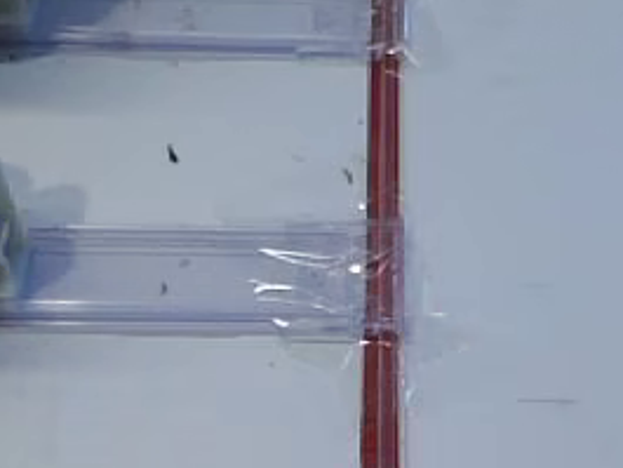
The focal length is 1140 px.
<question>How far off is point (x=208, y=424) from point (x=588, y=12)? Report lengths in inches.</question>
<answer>My estimate is 8.2 in.</answer>
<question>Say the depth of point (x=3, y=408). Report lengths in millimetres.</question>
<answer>Its depth is about 324 mm.</answer>
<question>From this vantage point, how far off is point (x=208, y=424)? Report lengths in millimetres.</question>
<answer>I'd estimate 318 mm.</answer>
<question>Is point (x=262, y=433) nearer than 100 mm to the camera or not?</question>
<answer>No.</answer>
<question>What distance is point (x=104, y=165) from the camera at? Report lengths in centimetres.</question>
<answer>The camera is 37.6 cm from point (x=104, y=165).</answer>
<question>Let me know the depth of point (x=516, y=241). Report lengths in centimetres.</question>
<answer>It's roughly 35.3 cm from the lens.</answer>
